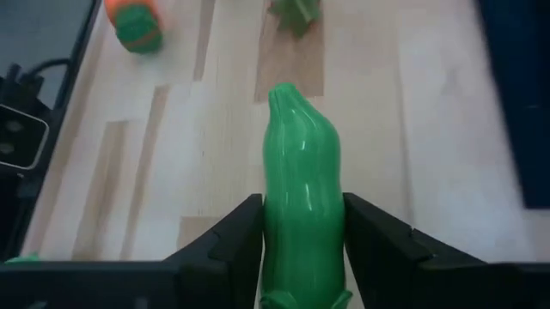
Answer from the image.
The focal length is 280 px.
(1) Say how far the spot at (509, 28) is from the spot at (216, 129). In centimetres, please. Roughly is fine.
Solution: distance from the spot at (509, 28) to the spot at (216, 129) is roughly 17 cm
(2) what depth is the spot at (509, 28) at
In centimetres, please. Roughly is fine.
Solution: The depth of the spot at (509, 28) is 14 cm.
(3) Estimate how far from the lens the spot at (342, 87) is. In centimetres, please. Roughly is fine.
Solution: Looking through the camera, the spot at (342, 87) is about 17 cm away.
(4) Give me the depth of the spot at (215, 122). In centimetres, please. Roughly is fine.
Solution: The z-distance from the camera to the spot at (215, 122) is 19 cm.
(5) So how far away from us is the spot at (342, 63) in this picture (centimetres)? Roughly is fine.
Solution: The spot at (342, 63) appears at a camera distance of 17 cm.
